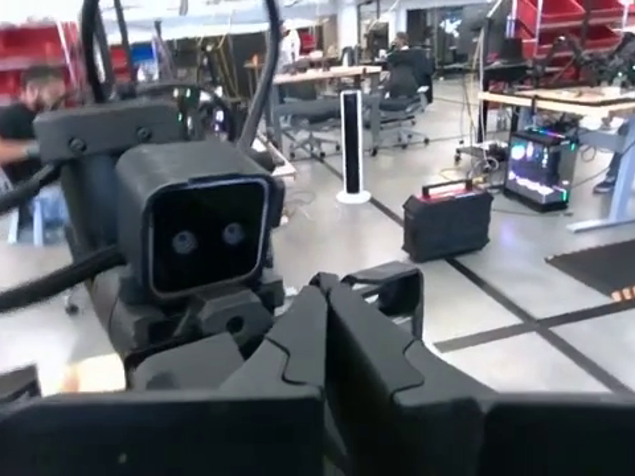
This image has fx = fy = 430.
From where the picture was taken, point (488, 271) is about 2.53 m away.
The Euclidean distance from point (527, 52) to point (621, 389) measures 2.86 m.
Looking through the camera, point (537, 366) is about 1.81 m away.
The camera is separated from point (527, 52) by 3.54 m.
For point (345, 217) versus point (397, 148), closer to the camera is point (345, 217).
Comparing point (621, 389) with point (549, 57), the nearer to the camera is point (621, 389).
In the real scene, point (488, 271) and point (345, 217) are separated by 1.19 m, point to point.
The distance separating point (549, 57) and point (537, 366) is roughly 2.67 m.
